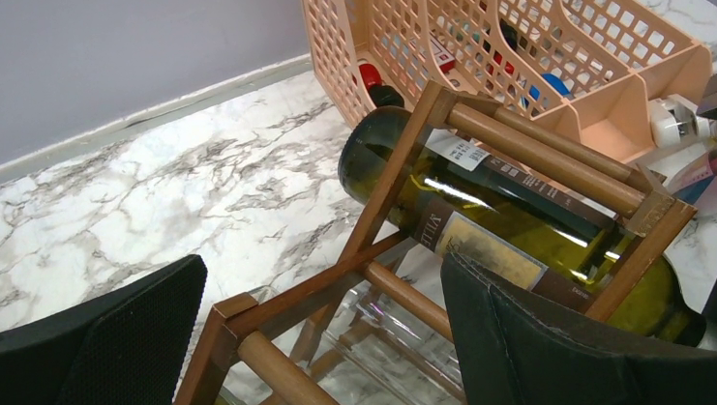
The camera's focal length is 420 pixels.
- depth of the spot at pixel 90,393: 77 mm
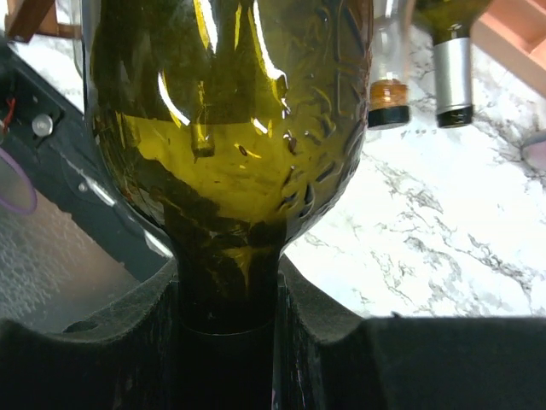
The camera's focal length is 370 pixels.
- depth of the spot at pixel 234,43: 76 mm
